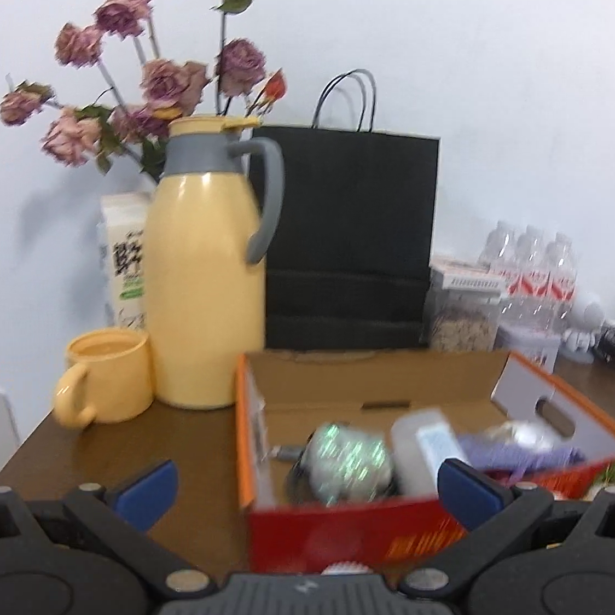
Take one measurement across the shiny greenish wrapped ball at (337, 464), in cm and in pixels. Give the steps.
Physical size ≈ 6.7 cm
Edge pixels: (304, 466), (391, 461)
Size in pixels = √((391 - 304)² + (466 - 461)²) = 87 px
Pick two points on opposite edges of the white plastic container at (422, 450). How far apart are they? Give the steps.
Physical size ≈ 5.0 cm
Edge pixels: (393, 461), (461, 446)
Size in pixels = √((461 - 393)² + (461 - 446)²) = 70 px
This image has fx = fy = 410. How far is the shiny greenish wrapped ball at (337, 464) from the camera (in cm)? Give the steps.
Depth = focal length × physical size / size in pixels = 410 × 6.7 / 87 = 31.6 cm
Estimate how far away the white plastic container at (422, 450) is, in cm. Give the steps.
Depth = focal length × physical size / size in pixels = 410 × 5.0 / 70 = 29.3 cm
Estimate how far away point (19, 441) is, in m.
0.775
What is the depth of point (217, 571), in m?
0.247
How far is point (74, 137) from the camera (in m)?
0.351
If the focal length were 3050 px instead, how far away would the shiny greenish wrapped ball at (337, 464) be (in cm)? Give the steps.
Depth = focal length × physical size / size in pixels = 3050 × 6.7 / 87 = 234.9 cm
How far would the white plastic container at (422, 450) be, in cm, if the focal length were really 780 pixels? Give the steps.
Depth = focal length × physical size / size in pixels = 780 × 5.0 / 70 = 55.7 cm
